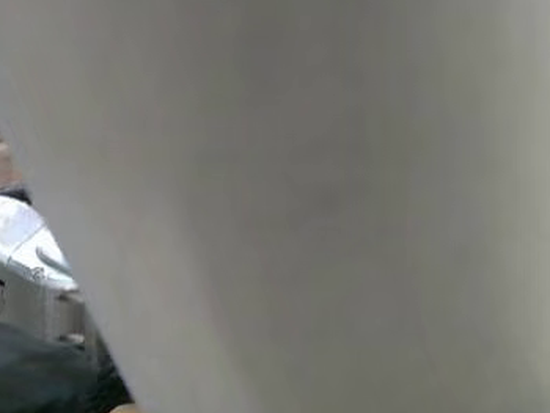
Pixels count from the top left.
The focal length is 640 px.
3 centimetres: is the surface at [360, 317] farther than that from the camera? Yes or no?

yes

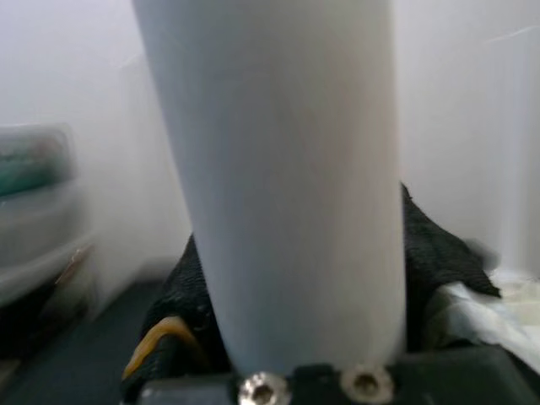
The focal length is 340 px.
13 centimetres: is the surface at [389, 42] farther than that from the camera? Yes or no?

no

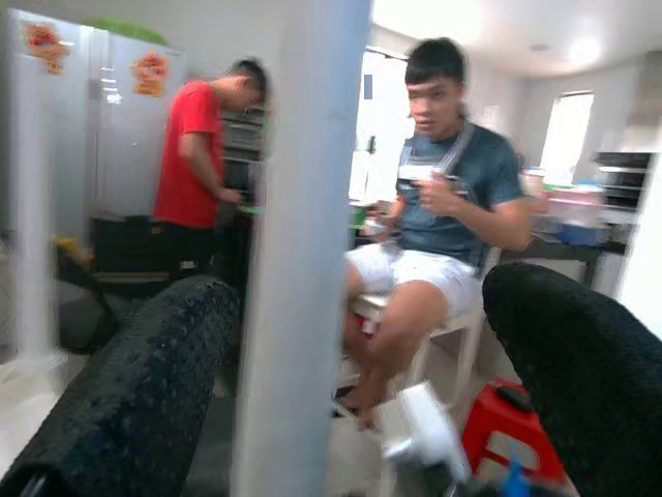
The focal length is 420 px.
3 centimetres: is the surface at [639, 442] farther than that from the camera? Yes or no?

yes

